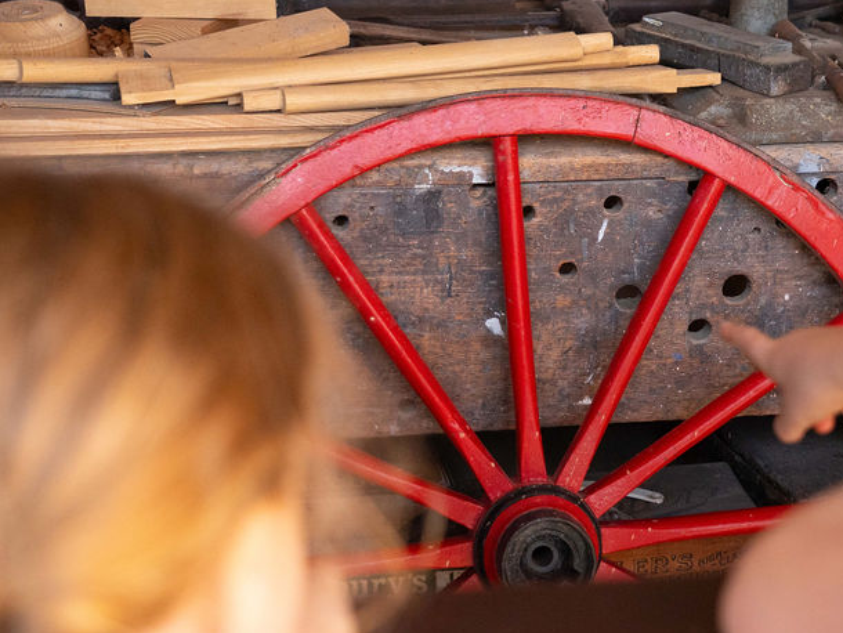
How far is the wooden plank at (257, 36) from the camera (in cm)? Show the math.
Edges: (155, 59), (345, 22)
True size ≈ 31.6 cm
Size in the image = sqrt((345 - 155)^2 + (59 - 22)^2) = 194 px
Focal length ≈ 1370 px
Depth = focal length * true size / size in the image = 1370 * 31.6 / 194 = 223.2 cm
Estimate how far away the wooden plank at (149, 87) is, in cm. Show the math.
Edges: (118, 84), (174, 84)
True size ≈ 8.2 cm
Size in the image = 174 - 118 = 56 px
Depth = focal length * true size / size in the image = 1370 * 8.2 / 56 = 200.6 cm
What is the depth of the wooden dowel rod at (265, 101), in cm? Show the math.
Edges: (241, 101), (283, 99)
True size ≈ 6.2 cm
Size in the image = sqrt((283 - 241)^2 + (101 - 99)^2) = 42 px
Depth = focal length * true size / size in the image = 1370 * 6.2 / 42 = 202.2 cm
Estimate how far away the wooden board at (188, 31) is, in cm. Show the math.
Edges: (129, 27), (247, 22)
True size ≈ 20.3 cm
Size in the image = sqrt((247 - 129)^2 + (27 - 22)^2) = 118 px
Depth = focal length * true size / size in the image = 1370 * 20.3 / 118 = 235.7 cm
